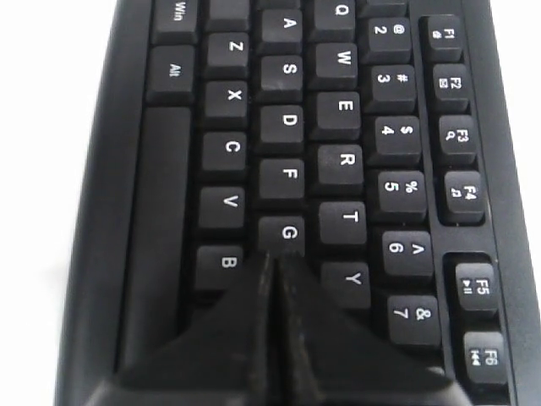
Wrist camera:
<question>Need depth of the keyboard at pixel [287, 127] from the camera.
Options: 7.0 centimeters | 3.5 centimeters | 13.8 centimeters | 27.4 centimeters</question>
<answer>13.8 centimeters</answer>
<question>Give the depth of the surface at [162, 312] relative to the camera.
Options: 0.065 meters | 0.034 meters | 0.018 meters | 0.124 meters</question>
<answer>0.124 meters</answer>
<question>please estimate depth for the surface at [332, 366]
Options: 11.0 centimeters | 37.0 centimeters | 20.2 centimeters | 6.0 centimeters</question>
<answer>6.0 centimeters</answer>
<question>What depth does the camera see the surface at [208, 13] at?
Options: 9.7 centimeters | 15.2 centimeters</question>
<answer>15.2 centimeters</answer>
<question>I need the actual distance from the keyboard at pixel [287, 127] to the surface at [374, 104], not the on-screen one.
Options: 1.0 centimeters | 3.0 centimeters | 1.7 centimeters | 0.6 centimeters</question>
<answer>3.0 centimeters</answer>
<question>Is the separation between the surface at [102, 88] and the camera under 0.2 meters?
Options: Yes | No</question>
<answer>Yes</answer>
